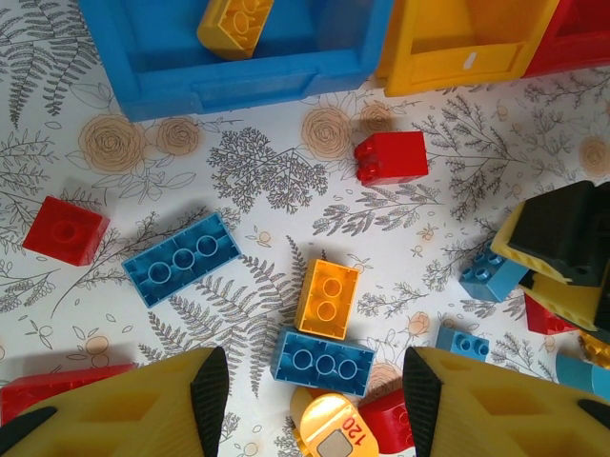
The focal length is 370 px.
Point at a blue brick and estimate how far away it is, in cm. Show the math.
Position in the image: (204, 247)
Endpoints: (135, 286), (228, 232)
Apparent size = √((228 - 135)² + (286 - 232)²) = 108 px
True size ≈ 6.3 cm
Distance from the camera = focal length · true size / apparent size = 370 · 6.3 / 108 = 21.6 cm
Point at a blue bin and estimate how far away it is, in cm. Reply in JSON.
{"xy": [143, 45], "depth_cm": 24.7}
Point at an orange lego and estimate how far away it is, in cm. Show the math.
Position in the image: (329, 285)
Endpoints: (318, 334), (334, 263)
Apparent size = √((334 - 318)² + (334 - 263)²) = 73 px
True size ≈ 4.8 cm
Distance from the camera = focal length · true size / apparent size = 370 · 4.8 / 73 = 24.3 cm
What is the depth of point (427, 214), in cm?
29.4
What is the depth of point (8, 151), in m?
0.226
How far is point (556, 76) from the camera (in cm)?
33.6
